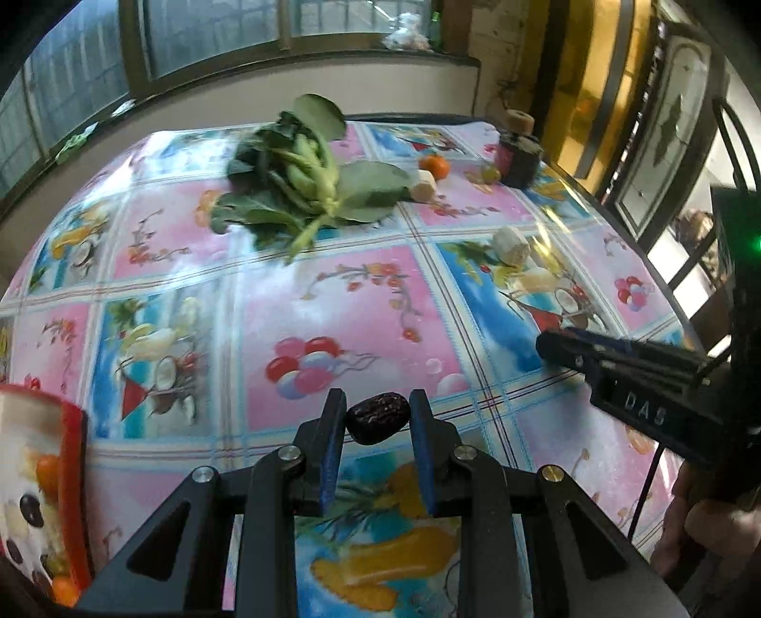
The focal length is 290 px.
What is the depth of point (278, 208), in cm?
23.0
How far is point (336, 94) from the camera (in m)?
0.785
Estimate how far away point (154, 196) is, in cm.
21.5
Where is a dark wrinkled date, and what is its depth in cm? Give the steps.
Location: (378, 417)
Opposite edges: (348, 433), (408, 403)
Size in pixels = sqrt((408 - 348)**2 + (433 - 403)**2) = 67 px
Actual size ~ 2.6 cm
Distance from the camera = focal length * actual size / size in pixels = 290 * 2.6 / 67 = 11.3 cm
